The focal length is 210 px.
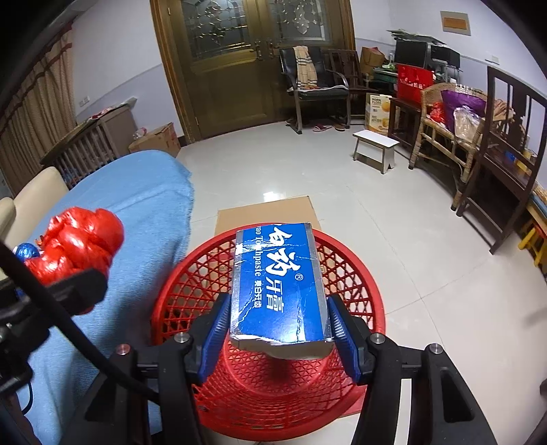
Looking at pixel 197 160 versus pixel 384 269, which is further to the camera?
pixel 197 160

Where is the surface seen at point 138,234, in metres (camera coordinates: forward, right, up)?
(0.219, -0.171, 0.008)

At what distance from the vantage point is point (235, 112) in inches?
85.54

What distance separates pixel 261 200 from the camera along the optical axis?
126.4cm

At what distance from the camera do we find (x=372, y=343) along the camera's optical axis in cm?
6.9

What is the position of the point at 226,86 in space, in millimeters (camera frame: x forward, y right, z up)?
(1904, -582, 1780)

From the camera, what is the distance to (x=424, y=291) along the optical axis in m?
0.711

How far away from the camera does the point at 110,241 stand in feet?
0.283

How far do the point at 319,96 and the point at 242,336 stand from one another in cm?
207.8

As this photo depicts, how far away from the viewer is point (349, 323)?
8.5 cm

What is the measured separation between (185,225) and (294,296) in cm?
20.2

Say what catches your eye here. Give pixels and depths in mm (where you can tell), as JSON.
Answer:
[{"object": "tabletop", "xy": [136, 212], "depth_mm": 256}, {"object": "red bag", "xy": [80, 243]}, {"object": "open basket", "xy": [355, 284], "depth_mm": 218}]

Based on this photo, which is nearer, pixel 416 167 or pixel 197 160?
pixel 416 167

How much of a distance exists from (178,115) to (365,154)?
6.893 feet

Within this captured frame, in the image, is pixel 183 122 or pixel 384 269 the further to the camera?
pixel 183 122

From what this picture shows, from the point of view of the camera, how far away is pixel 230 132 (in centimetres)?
230.7

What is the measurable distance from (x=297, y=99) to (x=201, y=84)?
1180 mm

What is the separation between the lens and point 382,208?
1073mm
